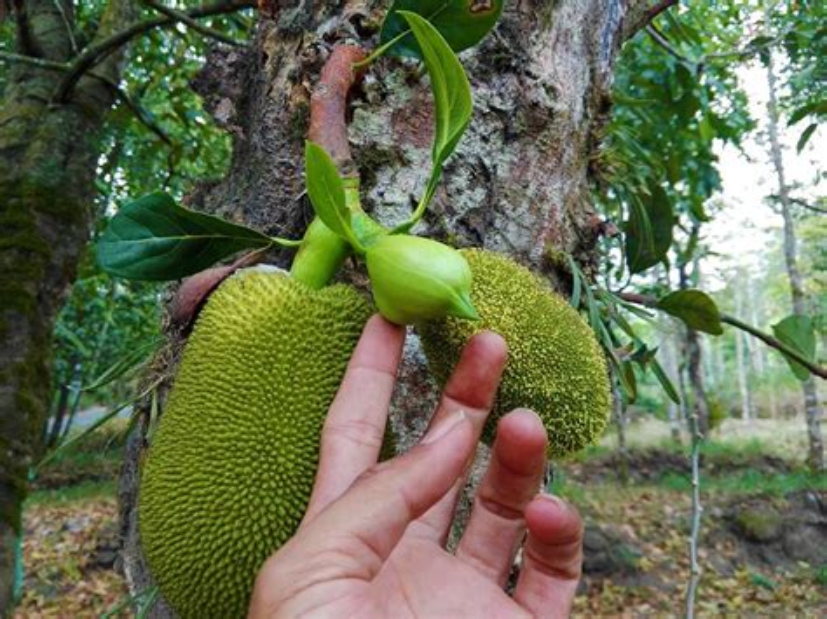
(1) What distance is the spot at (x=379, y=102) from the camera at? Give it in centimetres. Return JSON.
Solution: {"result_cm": 58.7}
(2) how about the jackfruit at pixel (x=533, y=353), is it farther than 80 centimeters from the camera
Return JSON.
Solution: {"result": false}
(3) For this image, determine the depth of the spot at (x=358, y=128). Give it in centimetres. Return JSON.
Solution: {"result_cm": 58.1}
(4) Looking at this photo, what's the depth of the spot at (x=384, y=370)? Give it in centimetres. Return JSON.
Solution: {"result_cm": 47.5}
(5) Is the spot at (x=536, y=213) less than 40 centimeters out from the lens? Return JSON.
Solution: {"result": false}
